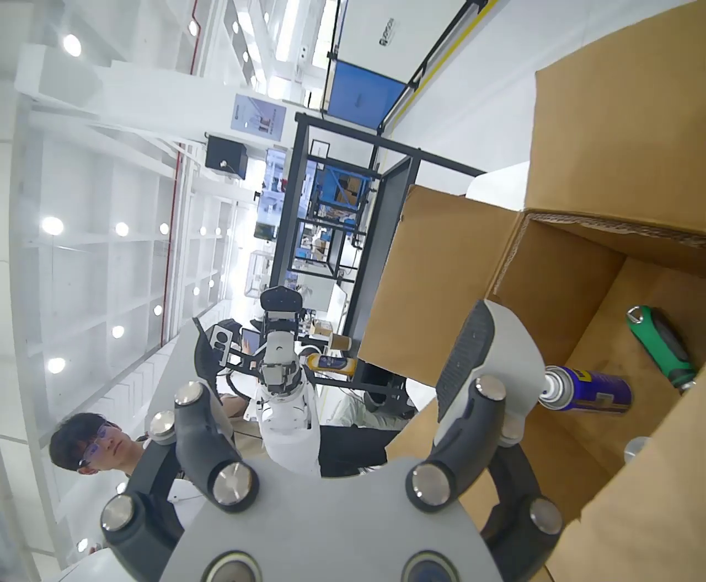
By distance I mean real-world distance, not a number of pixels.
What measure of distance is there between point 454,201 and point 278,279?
648 mm

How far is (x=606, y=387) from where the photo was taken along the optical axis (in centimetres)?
24.7

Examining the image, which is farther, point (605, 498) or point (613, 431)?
point (613, 431)

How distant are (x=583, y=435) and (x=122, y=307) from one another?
538.6 cm

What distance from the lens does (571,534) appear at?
0.163 m

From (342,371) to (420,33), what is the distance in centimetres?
327.4

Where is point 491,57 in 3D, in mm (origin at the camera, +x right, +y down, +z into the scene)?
(1053, -1736, 1732)

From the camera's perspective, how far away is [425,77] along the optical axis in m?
2.910

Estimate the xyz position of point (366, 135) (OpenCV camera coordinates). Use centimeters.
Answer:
(6.2, -46.9, 74.8)

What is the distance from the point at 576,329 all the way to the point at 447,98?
281.5cm

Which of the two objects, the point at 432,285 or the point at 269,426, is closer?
the point at 432,285

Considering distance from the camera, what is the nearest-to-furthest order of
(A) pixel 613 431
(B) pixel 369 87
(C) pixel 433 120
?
(A) pixel 613 431
(C) pixel 433 120
(B) pixel 369 87

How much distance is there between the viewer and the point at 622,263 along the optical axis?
0.287 metres

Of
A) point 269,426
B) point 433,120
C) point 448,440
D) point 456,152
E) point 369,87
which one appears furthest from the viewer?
point 369,87

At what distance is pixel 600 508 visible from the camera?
0.495 ft

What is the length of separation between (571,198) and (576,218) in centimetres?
1.7

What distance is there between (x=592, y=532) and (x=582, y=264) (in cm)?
25.0

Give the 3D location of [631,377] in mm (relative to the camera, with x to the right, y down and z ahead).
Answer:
(307, 82, 266)

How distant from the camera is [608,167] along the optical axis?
0.169m

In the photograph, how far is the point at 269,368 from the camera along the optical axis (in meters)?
0.368

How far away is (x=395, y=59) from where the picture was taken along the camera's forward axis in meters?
2.821

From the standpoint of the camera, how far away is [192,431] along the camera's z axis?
0.069 m

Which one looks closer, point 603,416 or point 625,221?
point 625,221
